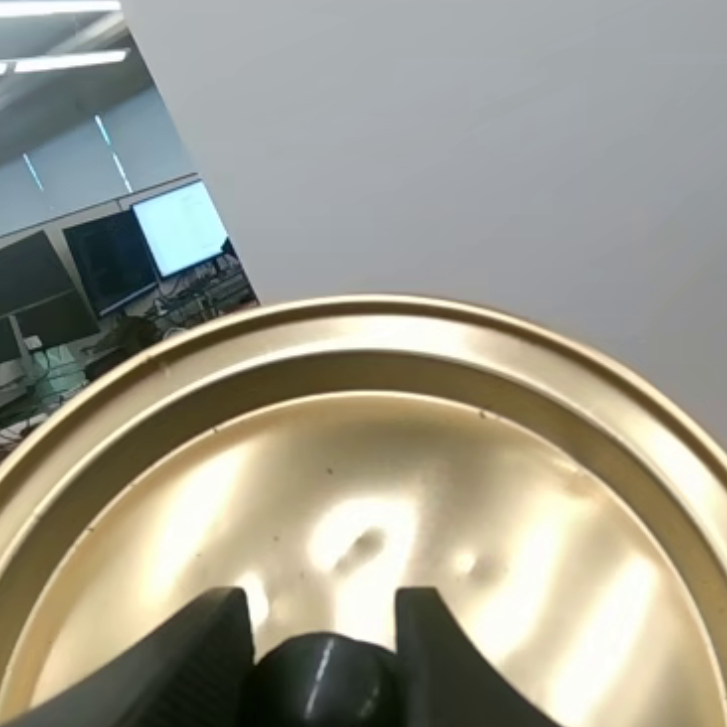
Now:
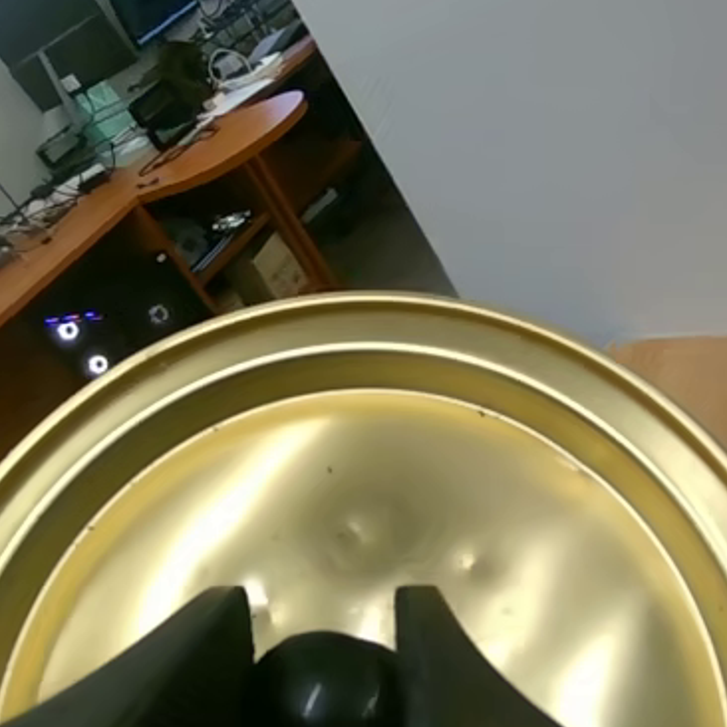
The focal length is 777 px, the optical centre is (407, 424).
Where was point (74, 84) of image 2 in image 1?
[36, 343]
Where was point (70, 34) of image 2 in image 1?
[42, 304]
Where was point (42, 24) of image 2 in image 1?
[18, 293]
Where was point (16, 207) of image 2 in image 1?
out of view
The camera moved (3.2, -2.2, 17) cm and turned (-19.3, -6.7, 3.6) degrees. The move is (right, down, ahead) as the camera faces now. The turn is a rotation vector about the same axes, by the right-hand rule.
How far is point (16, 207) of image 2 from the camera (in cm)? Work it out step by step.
In image 1: out of view, so can't triangulate
Depth by eye ≈ 293.5 cm
